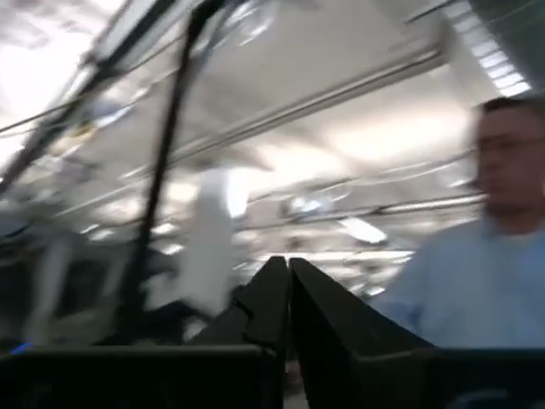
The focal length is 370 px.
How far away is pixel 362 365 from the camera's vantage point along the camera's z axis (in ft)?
0.172

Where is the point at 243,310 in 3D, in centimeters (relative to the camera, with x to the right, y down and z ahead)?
(-0.6, 2.0, 7.0)

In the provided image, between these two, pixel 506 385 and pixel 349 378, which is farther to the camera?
pixel 349 378

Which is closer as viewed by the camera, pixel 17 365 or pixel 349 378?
pixel 17 365

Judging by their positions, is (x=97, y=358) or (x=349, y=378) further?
(x=349, y=378)

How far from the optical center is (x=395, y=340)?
60 millimetres

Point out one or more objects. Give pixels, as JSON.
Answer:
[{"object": "person", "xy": [508, 273]}]

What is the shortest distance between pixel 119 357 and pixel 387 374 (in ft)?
0.101

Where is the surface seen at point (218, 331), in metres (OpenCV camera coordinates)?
(-0.009, 0.022, 0.063)

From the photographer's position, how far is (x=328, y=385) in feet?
0.222

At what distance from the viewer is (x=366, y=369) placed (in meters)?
0.051

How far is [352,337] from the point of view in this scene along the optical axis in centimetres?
6.1

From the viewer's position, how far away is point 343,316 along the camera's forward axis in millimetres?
69

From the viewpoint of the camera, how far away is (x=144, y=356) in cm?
3.4

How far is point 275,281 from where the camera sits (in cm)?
8.6
